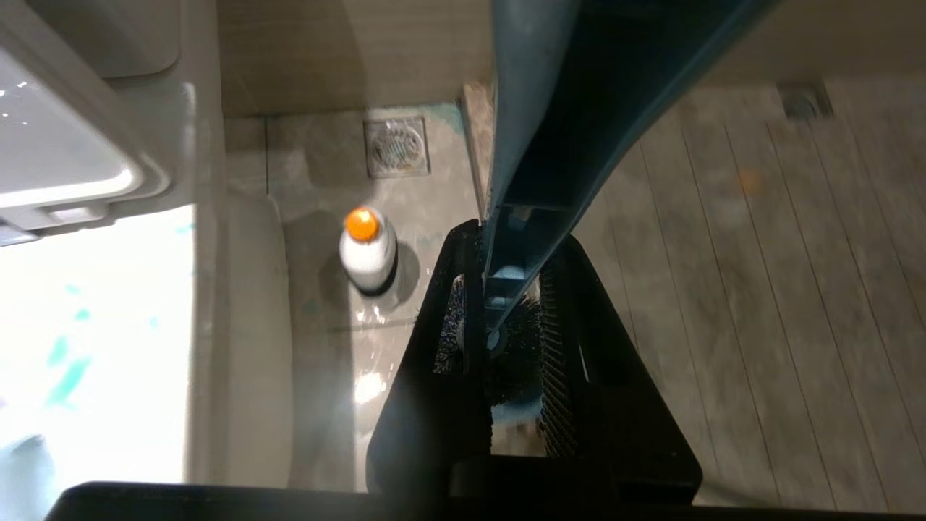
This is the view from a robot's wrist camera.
Question: What would you say the width of the floor drain at column 394, row 146 is?
Answer: 9.6 centimetres

Question: Checking: how far is the floor drain at column 394, row 146 from the toilet at column 68, row 140?
Answer: 53.9 centimetres

Question: Which is closer: the toilet at column 68, row 140, the floor drain at column 394, row 146?
Answer: the toilet

